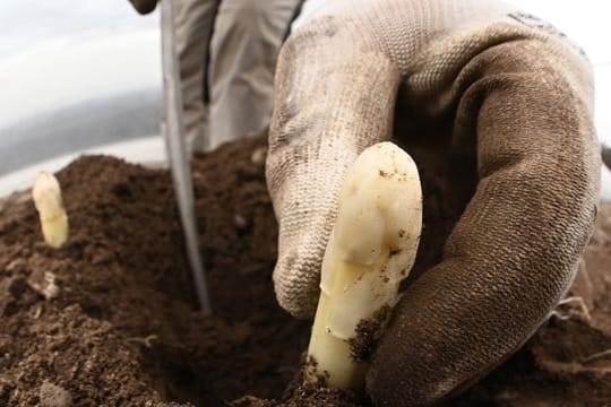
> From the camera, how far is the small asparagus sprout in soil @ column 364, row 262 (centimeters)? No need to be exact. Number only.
32
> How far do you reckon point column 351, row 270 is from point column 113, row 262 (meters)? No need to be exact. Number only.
0.17
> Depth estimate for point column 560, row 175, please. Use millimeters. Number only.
344
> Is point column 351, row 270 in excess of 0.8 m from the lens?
no
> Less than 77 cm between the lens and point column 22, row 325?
yes
